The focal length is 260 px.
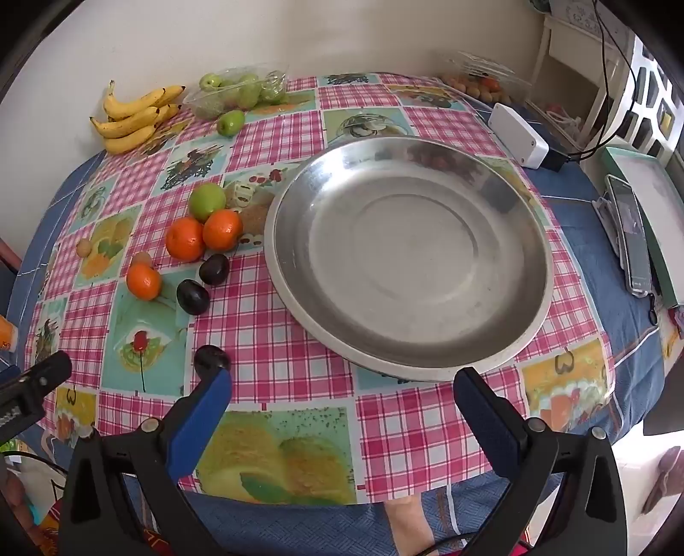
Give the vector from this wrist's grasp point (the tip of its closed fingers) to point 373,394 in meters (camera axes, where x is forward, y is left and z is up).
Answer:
(0.032, -0.020, -0.029)

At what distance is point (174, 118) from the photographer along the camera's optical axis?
389 mm

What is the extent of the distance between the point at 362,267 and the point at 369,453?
0.135 metres

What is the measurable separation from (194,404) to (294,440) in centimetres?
9.8

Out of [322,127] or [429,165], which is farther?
[322,127]

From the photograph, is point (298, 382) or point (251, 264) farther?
point (251, 264)

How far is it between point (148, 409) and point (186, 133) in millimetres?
423

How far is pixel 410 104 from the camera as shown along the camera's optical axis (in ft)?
1.054

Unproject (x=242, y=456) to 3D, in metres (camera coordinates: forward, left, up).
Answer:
(0.143, 0.066, -0.109)

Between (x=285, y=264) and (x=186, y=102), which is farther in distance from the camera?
(x=186, y=102)

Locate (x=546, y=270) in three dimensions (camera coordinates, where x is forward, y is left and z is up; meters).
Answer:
(0.158, -0.161, 0.018)

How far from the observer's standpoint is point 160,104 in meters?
0.341

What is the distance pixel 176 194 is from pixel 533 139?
17.97 inches

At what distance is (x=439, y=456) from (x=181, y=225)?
26.6 cm

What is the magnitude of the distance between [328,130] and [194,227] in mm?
213

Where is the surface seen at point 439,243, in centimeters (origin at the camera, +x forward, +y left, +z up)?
(21.1, -8.4, 4.3)

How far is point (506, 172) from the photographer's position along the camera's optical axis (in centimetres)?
25.4

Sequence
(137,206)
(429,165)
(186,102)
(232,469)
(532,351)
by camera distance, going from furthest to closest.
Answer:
(186,102)
(137,206)
(429,165)
(532,351)
(232,469)

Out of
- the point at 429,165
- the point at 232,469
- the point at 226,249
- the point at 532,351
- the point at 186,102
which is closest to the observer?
the point at 232,469

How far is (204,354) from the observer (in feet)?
0.515

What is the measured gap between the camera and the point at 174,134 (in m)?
0.343

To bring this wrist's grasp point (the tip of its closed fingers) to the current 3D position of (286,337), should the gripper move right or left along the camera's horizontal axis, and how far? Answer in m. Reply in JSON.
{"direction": "left", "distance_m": 0.040}

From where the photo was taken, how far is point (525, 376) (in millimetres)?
155

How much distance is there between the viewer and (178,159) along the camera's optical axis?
299mm

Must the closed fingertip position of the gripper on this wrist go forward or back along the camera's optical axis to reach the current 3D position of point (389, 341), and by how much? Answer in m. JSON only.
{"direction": "forward", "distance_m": 0.046}

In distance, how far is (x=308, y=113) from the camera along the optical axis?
0.315 meters

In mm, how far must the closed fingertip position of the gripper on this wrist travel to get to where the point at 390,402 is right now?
54
